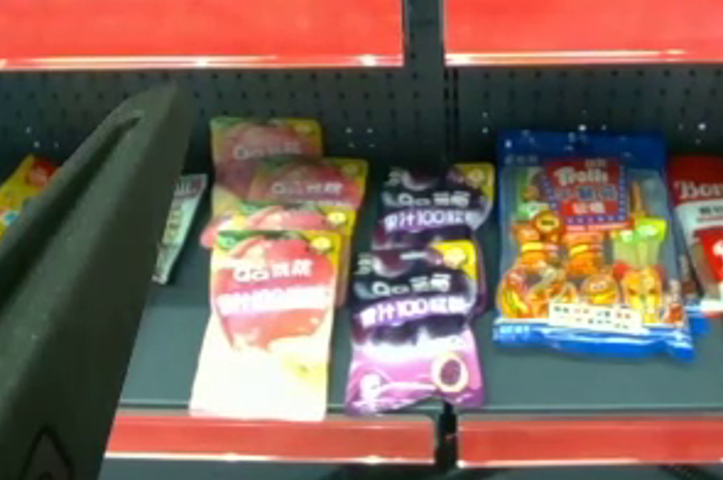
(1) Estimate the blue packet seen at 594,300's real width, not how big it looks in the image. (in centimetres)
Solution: 14.7 centimetres wide.
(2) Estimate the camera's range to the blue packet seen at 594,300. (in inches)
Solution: I'd estimate 25.9 inches.
